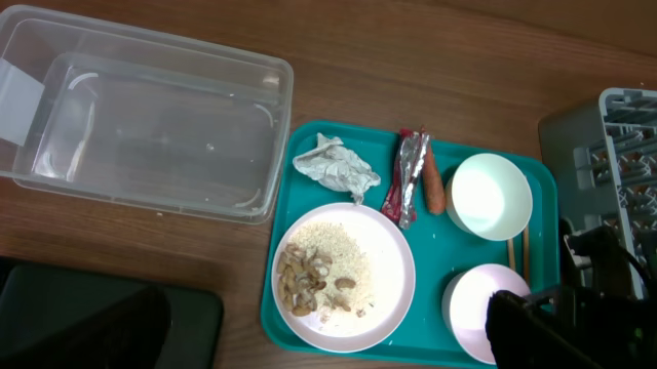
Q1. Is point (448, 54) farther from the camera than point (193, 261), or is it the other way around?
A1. point (448, 54)

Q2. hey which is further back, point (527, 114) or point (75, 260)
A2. point (527, 114)

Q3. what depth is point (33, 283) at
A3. 385 millimetres

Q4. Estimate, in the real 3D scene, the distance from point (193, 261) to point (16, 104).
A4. 269 millimetres

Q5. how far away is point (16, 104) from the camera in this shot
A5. 378 millimetres

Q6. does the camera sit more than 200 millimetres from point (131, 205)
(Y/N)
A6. Y

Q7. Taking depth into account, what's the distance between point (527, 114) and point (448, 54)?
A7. 162 millimetres

